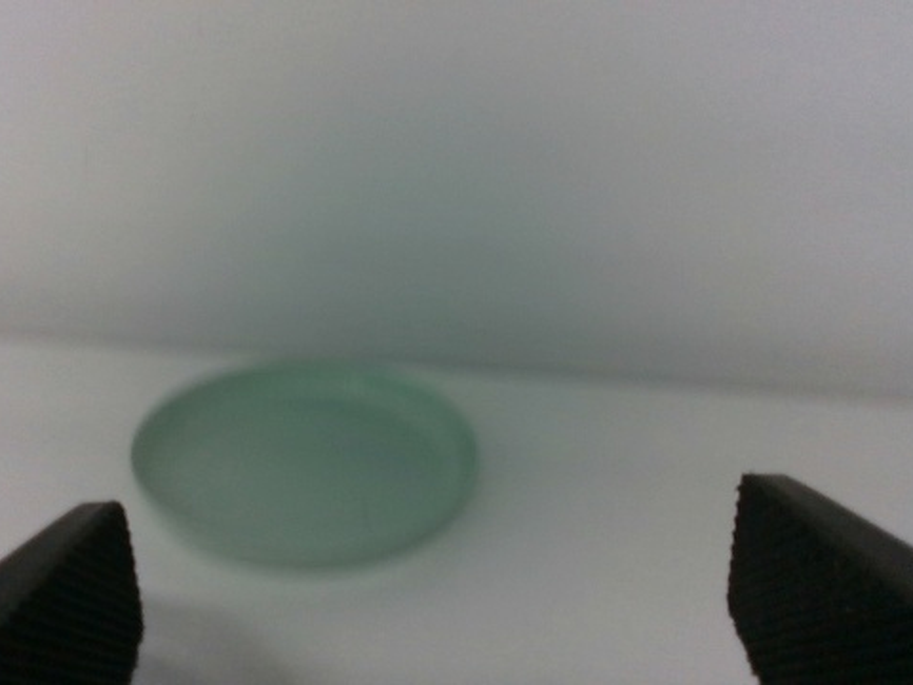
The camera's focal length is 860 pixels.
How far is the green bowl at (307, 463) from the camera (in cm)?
47.5
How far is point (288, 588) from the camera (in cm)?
39.1
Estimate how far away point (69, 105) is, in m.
0.597
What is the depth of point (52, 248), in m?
0.639
